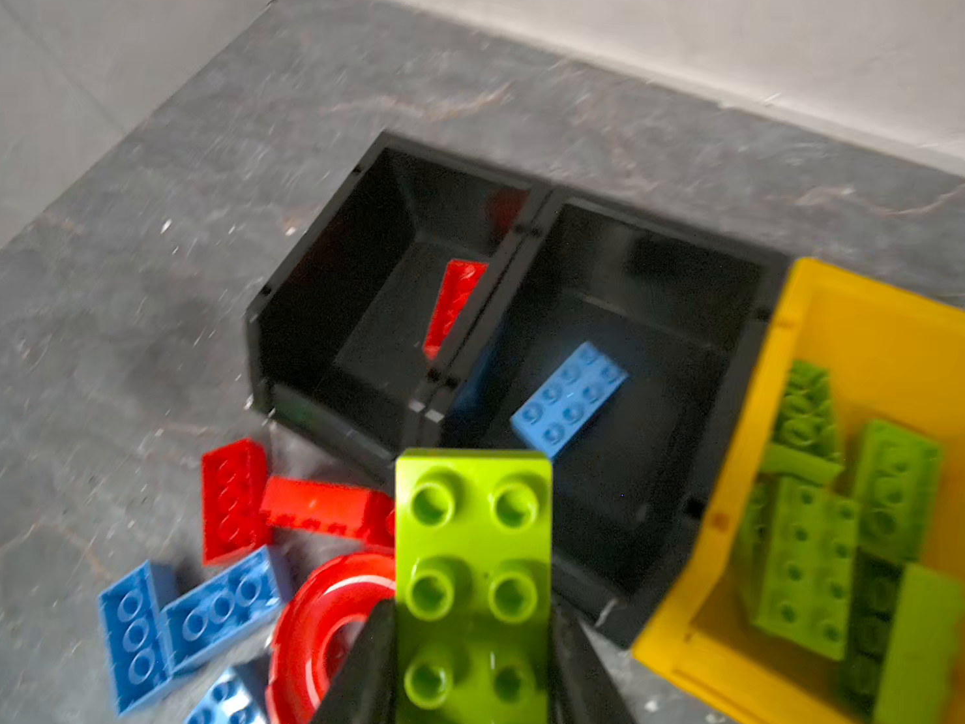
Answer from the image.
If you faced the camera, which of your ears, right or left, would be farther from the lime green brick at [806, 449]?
right
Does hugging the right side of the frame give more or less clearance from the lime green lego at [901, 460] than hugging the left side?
less
